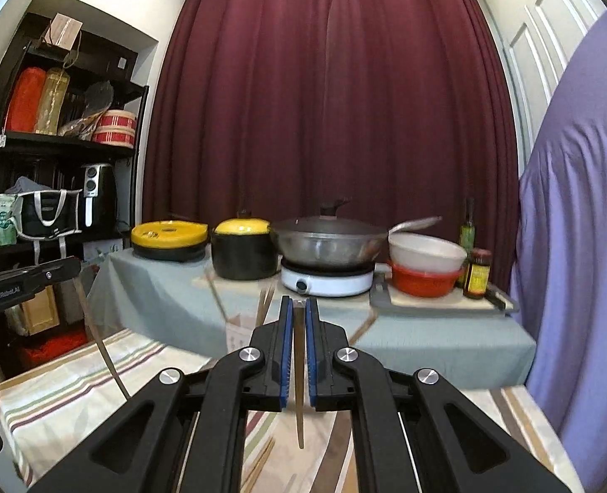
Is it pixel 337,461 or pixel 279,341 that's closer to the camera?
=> pixel 279,341
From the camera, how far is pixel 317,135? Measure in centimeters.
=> 98.5
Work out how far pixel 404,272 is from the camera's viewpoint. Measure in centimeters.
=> 58.5
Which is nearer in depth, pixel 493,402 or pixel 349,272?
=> pixel 493,402
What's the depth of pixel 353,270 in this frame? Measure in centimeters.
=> 61.4
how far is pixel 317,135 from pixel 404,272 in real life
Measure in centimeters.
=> 67.7
